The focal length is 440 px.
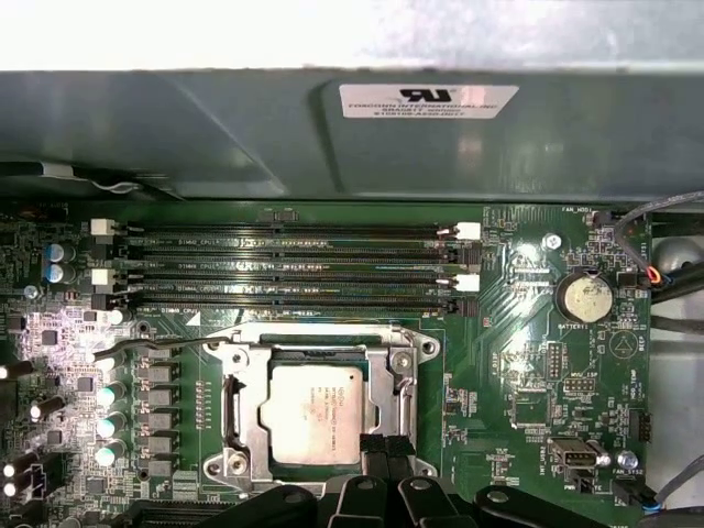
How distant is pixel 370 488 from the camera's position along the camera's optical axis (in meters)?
0.11

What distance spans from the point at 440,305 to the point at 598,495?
110mm

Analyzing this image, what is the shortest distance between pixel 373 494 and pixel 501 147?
8.9cm

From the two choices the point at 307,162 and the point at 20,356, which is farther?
the point at 20,356

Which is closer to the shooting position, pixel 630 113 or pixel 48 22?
pixel 48 22

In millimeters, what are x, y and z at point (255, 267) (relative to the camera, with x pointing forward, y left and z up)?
(190, 41, 1)

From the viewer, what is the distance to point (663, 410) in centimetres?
20.4

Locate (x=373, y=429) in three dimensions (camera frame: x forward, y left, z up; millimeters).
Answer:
(183, -10, -67)

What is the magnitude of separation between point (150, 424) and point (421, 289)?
0.13m

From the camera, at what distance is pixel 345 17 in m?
0.04

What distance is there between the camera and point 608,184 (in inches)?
5.71

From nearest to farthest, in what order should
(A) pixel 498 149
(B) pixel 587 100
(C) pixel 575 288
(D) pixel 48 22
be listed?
(D) pixel 48 22
(B) pixel 587 100
(A) pixel 498 149
(C) pixel 575 288

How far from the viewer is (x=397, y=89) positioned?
7.3 centimetres

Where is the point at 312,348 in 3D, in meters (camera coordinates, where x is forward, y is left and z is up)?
(0.188, 0.016, -0.033)

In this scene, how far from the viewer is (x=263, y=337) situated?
0.19 m

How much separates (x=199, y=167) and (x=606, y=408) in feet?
0.63

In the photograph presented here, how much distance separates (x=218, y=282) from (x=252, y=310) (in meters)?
0.02

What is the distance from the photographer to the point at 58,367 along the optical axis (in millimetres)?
194

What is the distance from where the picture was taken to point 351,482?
110mm

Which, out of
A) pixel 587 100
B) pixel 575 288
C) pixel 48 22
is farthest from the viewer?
pixel 575 288

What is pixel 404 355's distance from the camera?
18.4 centimetres

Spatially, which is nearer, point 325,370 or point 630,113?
point 630,113

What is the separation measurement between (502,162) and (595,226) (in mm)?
92
